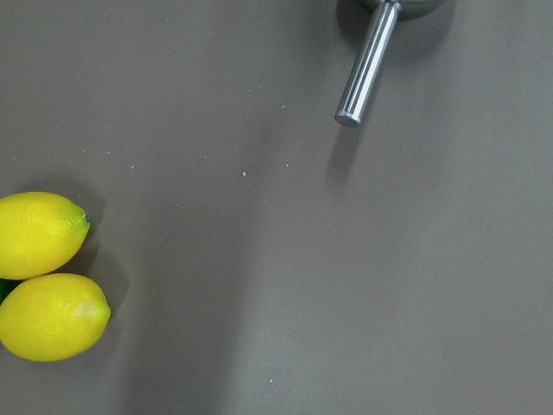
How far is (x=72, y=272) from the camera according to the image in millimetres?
349

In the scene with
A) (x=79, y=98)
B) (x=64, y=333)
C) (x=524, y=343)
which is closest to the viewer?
(x=64, y=333)

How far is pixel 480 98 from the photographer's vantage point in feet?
1.082

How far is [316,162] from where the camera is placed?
1.107ft

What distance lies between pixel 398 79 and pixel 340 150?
0.077 meters

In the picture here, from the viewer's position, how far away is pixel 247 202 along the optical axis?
34.1cm

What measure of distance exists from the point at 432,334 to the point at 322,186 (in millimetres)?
153

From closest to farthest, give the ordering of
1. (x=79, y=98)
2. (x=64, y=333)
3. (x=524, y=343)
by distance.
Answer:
1. (x=64, y=333)
2. (x=524, y=343)
3. (x=79, y=98)

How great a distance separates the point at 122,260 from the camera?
1.138ft

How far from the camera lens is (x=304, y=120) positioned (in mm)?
338

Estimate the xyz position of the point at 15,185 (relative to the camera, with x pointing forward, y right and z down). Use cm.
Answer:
(35.3, -23.1, -1.8)

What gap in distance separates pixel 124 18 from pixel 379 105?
0.233 meters

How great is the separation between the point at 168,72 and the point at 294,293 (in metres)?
0.218

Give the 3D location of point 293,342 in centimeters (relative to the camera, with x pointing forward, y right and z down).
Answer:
(33.8, 1.3, 11.5)

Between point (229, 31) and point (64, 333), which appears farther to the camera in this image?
point (229, 31)

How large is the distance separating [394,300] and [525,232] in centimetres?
12.1

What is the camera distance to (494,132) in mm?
329

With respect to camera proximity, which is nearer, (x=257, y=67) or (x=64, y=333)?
(x=64, y=333)

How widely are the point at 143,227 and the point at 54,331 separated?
10.3cm

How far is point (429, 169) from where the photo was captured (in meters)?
0.332

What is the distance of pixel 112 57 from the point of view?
0.349 meters

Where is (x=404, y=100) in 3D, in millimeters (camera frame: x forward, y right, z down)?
(333, 106, -88)
